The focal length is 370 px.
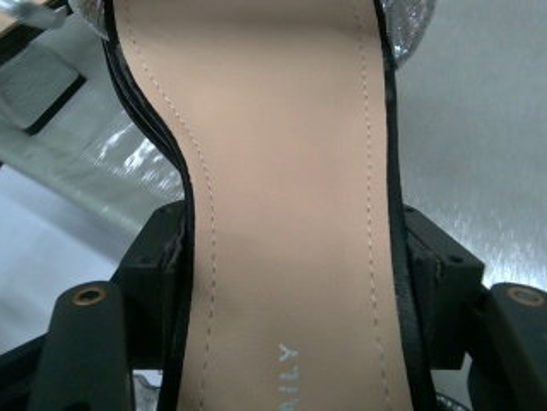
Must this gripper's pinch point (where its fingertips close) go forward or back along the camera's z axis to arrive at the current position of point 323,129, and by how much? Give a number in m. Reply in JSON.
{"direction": "back", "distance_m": 0.031}

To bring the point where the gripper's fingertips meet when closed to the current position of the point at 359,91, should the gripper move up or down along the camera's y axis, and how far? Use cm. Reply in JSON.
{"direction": "up", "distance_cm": 3.2}

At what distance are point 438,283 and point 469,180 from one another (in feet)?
0.262

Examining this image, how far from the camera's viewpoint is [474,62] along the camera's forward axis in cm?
15.0

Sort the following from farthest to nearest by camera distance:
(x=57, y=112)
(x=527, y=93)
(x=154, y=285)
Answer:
(x=57, y=112) → (x=527, y=93) → (x=154, y=285)

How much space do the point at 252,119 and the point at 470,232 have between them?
90 millimetres

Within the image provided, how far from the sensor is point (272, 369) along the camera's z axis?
65 mm

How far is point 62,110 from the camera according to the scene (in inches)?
8.45

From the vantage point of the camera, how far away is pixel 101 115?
0.671 feet

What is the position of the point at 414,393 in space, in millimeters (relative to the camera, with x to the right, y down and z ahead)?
(24, 33, 66)

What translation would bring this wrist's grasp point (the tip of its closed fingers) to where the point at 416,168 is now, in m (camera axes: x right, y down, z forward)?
(0.051, -0.020, 0.028)

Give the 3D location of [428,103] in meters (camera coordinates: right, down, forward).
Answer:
(0.061, -0.040, 0.150)

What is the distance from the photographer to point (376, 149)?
81mm

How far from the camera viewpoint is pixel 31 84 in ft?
0.672

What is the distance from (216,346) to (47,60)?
0.704 ft

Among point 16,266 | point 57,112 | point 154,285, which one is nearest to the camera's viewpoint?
point 154,285

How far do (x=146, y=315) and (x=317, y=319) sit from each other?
3.1cm

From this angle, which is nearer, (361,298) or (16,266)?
(361,298)

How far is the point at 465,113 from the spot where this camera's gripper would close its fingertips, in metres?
0.087

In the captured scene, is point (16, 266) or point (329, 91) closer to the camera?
point (329, 91)

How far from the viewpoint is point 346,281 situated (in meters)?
0.071

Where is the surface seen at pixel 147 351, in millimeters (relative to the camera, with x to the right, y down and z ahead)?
(-23, 27, 68)

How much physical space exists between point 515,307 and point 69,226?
455mm

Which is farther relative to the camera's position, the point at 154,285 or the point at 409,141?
the point at 409,141

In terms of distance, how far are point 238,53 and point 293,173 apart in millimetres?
30

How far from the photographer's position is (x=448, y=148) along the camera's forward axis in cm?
14.1

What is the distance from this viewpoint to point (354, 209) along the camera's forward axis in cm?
7.6
